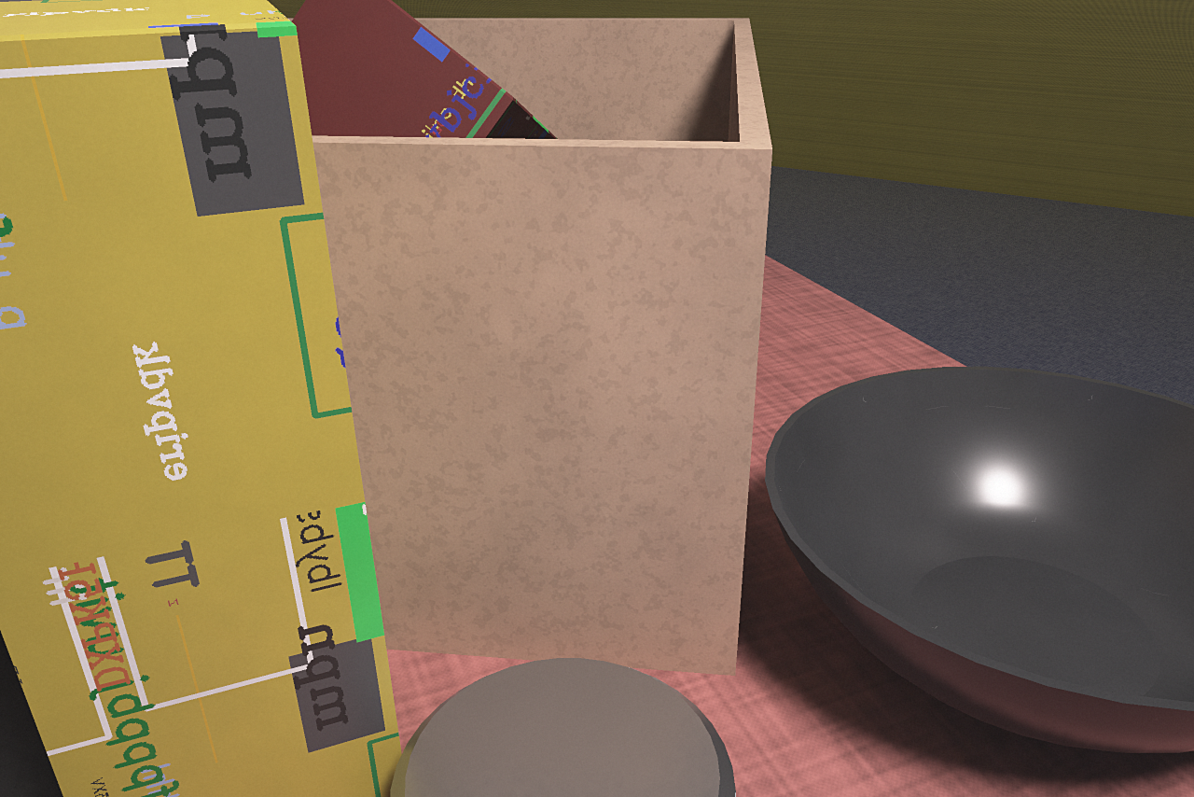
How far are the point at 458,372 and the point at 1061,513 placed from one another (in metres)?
0.242

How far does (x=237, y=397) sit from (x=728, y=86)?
38.3 cm

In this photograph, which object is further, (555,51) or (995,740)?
(555,51)

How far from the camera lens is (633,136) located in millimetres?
528

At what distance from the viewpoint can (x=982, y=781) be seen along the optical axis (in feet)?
0.901

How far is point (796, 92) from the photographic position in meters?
3.412

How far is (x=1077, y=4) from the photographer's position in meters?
2.872

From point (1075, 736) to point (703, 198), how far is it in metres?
0.166

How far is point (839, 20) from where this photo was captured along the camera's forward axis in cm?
324.0

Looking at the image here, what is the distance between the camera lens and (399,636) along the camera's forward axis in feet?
1.060

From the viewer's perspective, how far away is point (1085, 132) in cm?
299.7

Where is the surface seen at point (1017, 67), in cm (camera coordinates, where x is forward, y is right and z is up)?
(302.2, 131.9, 103.8)

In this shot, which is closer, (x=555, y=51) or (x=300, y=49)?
(x=300, y=49)

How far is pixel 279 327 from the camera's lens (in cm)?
19.2

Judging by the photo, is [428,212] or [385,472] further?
[385,472]

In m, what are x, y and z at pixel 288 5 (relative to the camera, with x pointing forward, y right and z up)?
(4.464, -1.429, 1.823)

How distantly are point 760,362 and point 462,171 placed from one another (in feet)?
1.008
